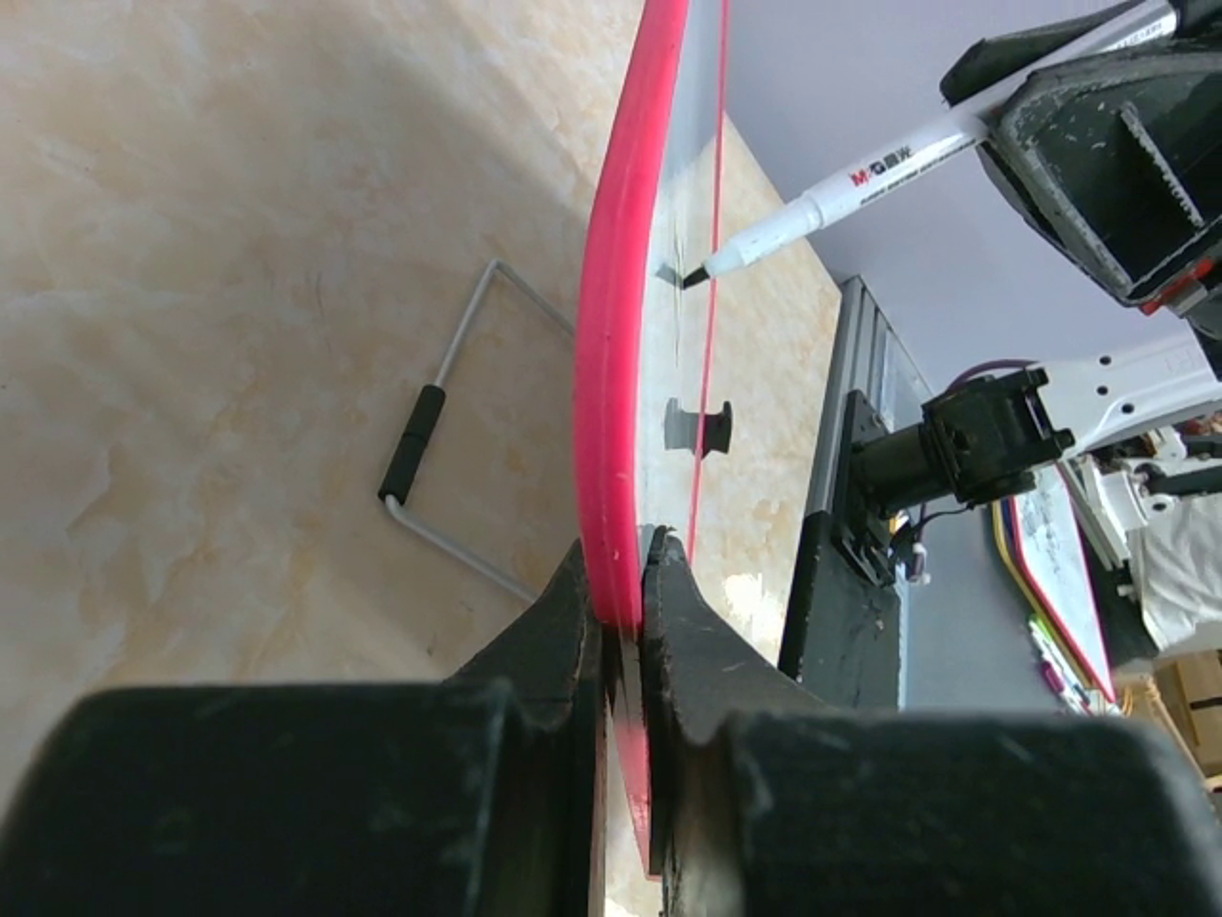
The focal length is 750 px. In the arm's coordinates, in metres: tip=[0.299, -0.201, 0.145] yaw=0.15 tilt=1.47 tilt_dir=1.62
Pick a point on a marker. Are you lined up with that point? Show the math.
Marker: at (829, 211)
Going straight down, the gripper lands at: (322, 680)
Gap right in the image ≈ 0.019 m
Gap up in the image ≈ 0.080 m
Image right, in the arm's axes = (cos(yaw), sin(yaw)) = (cos(0.15), sin(0.15)) = (0.989, 0.149)
Image up, in the arm's axes = (-sin(yaw), cos(yaw)) = (-0.149, 0.989)
Move = gap right · image right + gap up · image up = 0.019 · (0.989, 0.149) + 0.080 · (-0.149, 0.989) = (0.007, 0.082) m
New position = tip + move = (0.299, -0.201) + (0.007, 0.082) = (0.306, -0.119) m
Distance to move = √(0.007² + 0.082²) = 0.082 m
Lined up (within 0.02 m)? 0.082 ≥ 0.02, so no
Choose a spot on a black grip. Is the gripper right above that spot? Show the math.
Black grip: at (409, 453)
Going straight down, the gripper lands at: (322, 680)
Gap right in the image ≈ 0.011 m
Gap up in the image ≈ 0.085 m
Image right, in the arm's axes = (cos(yaw), sin(yaw)) = (cos(0.15), sin(0.15)) = (0.989, 0.149)
Image up, in the arm's axes = (-sin(yaw), cos(yaw)) = (-0.149, 0.989)
Move = gap right · image right + gap up · image up = 0.011 · (0.989, 0.149) + 0.085 · (-0.149, 0.989) = (-0.002, 0.086) m
New position = tip + move = (0.299, -0.201) + (-0.002, 0.086) = (0.297, -0.115) m
Distance to move = √((-0.002)² + 0.086²) = 0.086 m
Lined up (within 0.02 m)? 0.086 ≥ 0.02, so no
